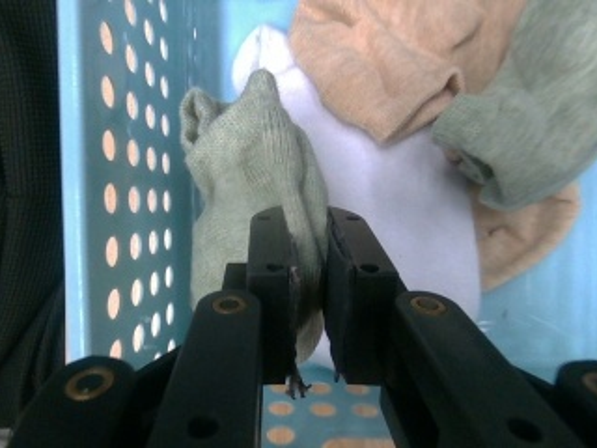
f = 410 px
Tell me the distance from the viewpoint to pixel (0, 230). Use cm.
20 cm
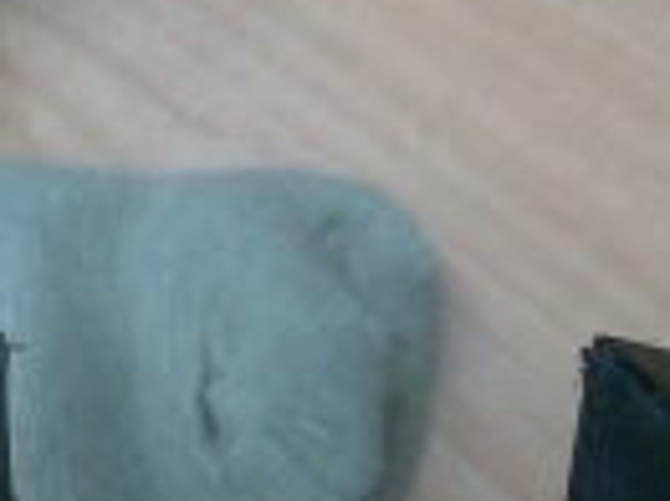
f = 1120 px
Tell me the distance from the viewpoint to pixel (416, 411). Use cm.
19 cm
